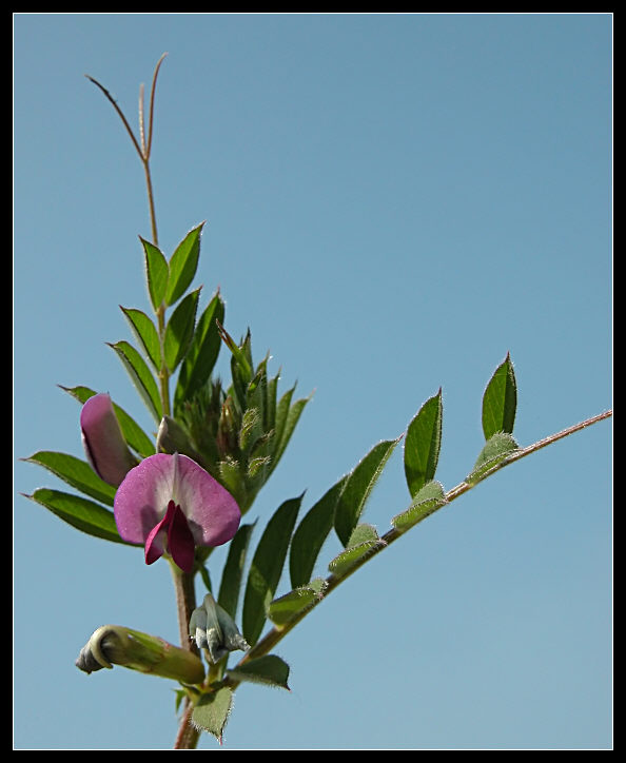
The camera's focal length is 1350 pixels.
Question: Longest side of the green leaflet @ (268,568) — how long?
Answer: About 22 millimeters

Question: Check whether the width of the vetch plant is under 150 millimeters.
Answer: Yes

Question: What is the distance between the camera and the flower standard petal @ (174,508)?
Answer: About 188 millimeters

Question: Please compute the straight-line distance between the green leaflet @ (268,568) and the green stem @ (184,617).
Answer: About 15 millimeters

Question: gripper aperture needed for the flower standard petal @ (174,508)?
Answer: About 18 millimeters

